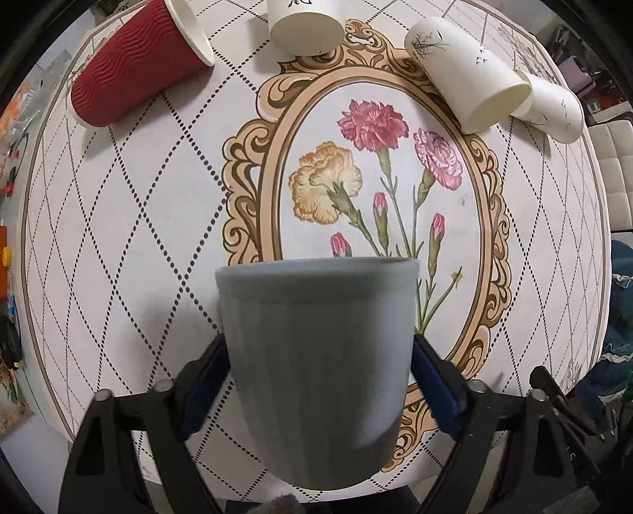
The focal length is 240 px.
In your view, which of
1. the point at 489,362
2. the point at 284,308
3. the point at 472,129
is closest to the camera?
the point at 284,308

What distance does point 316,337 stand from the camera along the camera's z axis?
0.063 m

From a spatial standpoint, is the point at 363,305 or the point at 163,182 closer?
the point at 363,305

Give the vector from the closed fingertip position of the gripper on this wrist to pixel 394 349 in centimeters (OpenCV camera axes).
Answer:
(2.5, -0.8, -5.7)

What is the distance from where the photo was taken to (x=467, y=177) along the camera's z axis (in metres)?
0.145

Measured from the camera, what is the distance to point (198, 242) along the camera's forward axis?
13.6 cm

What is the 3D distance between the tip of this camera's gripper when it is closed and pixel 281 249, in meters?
0.050

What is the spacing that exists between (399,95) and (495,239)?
13.0cm

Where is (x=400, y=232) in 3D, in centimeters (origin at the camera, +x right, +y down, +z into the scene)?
(5.1, -2.1, 14.3)

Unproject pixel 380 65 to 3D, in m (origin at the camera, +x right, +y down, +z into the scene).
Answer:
(0.049, -0.158, 0.137)

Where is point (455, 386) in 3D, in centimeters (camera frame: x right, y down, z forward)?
(4.9, 4.3, 6.9)

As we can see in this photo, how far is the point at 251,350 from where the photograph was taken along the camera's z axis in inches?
2.65

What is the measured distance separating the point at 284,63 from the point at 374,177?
115mm

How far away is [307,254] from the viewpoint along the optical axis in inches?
5.51

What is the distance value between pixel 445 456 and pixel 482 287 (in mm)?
169

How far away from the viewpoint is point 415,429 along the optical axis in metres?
0.151

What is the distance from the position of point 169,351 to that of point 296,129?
6.71 inches

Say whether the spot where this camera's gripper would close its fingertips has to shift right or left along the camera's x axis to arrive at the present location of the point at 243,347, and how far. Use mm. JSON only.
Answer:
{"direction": "left", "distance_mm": 23}

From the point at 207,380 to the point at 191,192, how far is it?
0.113 meters

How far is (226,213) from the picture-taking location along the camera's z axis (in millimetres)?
136

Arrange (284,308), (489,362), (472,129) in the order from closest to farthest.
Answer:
(284,308)
(472,129)
(489,362)

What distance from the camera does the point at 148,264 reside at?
5.26 inches

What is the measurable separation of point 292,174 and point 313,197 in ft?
0.062

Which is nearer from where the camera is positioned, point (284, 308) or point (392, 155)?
point (284, 308)

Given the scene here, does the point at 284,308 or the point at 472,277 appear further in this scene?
the point at 472,277

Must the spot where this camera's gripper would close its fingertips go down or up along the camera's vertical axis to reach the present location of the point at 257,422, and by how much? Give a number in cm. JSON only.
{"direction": "down", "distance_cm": 2.3}

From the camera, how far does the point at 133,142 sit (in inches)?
5.02
